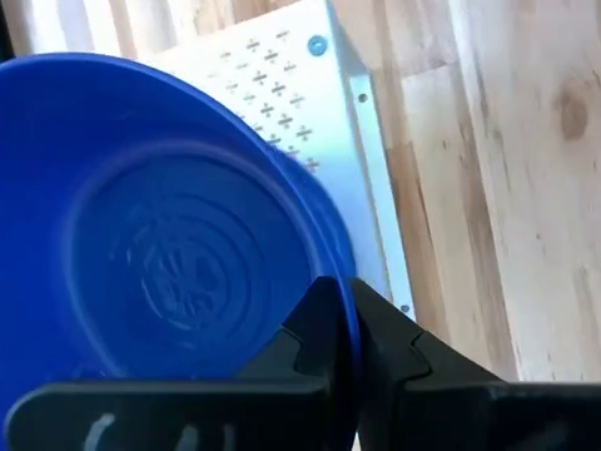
Prompt: The point at <334, 74> or the blue mini bowl at <107, 252>, farther from camera?
Response: The point at <334, 74> is more distant.

Prompt: Work out how far the point at <435, 29> is from the camera's viewpoint.
Response: About 315 millimetres from the camera.

Prompt: What depth does the camera see the point at <36, 143> at?
Response: 120 millimetres.

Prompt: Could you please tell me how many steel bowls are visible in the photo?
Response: None are visible.

Prompt: What's the straight distance from the blue mini bowl at <107, 252> over to the point at <435, 29>?
Response: Close to 291 millimetres.

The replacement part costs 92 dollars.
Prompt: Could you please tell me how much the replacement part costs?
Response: The replacement part costs 92 dollars.

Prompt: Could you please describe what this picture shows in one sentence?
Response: A black gripper is holding the rim of a round blue container above a pale metal panel with cross-shaped holes, which rests on a wooden surface.

